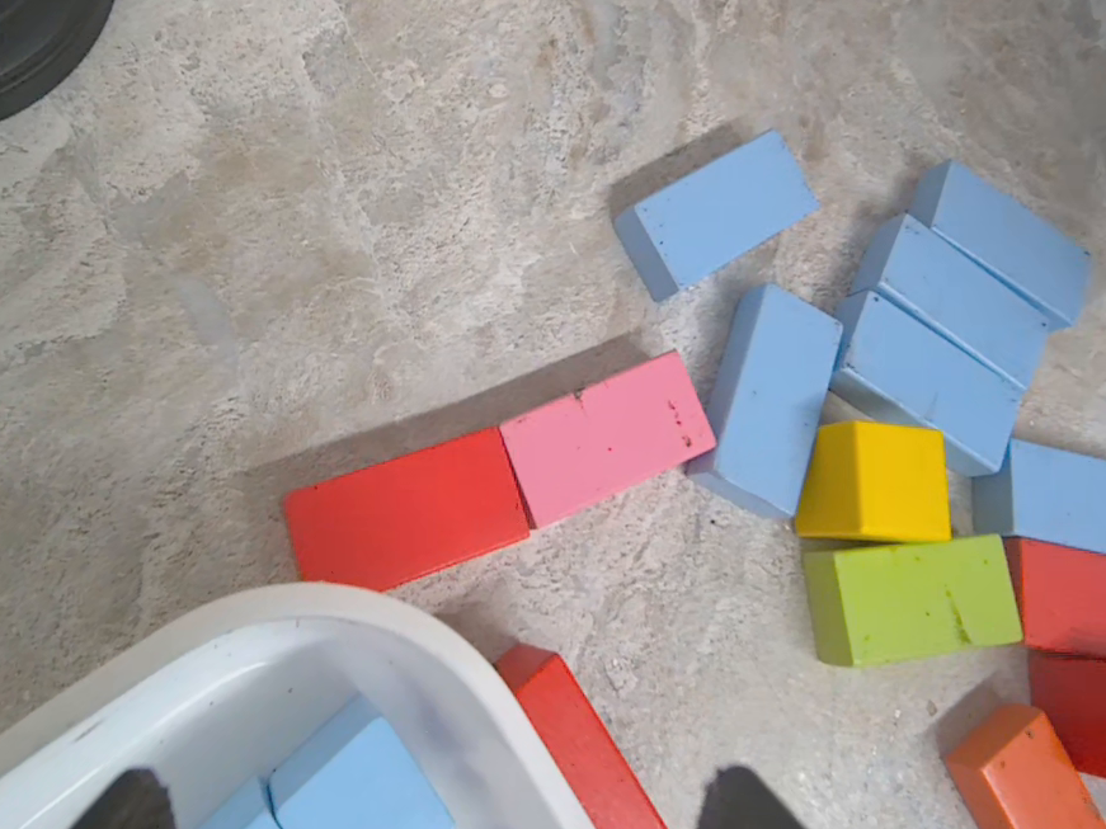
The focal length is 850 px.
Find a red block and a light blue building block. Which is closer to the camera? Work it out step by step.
Red block: at (395, 522), depth ≈ 21.3 cm
Light blue building block: at (1055, 495), depth ≈ 26.3 cm
Comparison: 21.3 < 26.3
Closer: red block
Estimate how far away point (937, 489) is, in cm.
23.6
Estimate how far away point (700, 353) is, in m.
0.26
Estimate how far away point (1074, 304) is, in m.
0.28
